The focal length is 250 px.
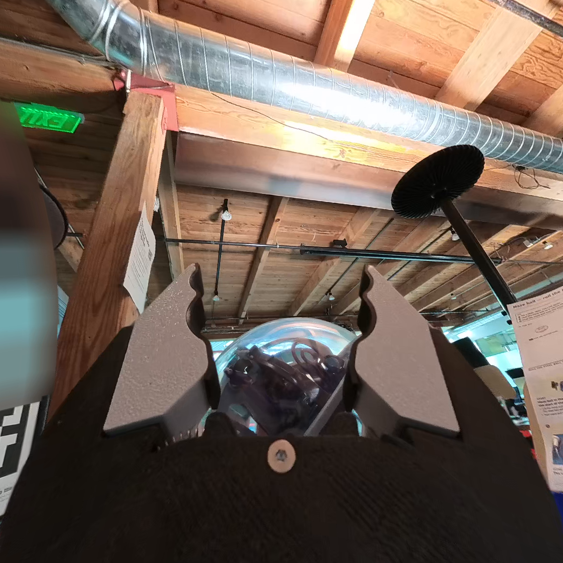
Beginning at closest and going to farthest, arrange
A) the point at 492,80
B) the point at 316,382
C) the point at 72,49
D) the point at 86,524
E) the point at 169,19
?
the point at 86,524
the point at 316,382
the point at 169,19
the point at 72,49
the point at 492,80

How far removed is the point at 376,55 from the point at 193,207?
231.6cm

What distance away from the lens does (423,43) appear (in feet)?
6.573

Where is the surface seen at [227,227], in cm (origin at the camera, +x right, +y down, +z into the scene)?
(-75.2, -75.5, 344.2)

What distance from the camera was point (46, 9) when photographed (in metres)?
1.574

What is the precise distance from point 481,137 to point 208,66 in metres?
1.975

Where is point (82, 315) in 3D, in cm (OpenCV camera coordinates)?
(-65.2, 11.0, 80.2)

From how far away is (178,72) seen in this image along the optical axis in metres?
1.292

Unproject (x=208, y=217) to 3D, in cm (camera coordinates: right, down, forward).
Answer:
(-96.6, -83.6, 324.4)

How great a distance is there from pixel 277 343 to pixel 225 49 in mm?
1675

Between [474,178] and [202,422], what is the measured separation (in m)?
1.541

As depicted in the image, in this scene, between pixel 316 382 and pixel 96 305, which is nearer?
pixel 316 382

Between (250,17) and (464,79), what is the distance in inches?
71.00

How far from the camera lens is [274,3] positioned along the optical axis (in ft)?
5.550

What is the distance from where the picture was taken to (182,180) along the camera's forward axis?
1530 millimetres

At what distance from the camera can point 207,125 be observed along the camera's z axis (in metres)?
1.758

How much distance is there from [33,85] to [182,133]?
79.9 cm

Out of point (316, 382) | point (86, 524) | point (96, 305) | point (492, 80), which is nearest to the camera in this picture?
point (86, 524)

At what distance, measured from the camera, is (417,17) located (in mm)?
1867

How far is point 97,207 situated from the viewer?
1.035 meters

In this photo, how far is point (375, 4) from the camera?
5.818 ft

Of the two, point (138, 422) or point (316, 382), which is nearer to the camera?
point (138, 422)

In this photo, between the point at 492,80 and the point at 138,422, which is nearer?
the point at 138,422
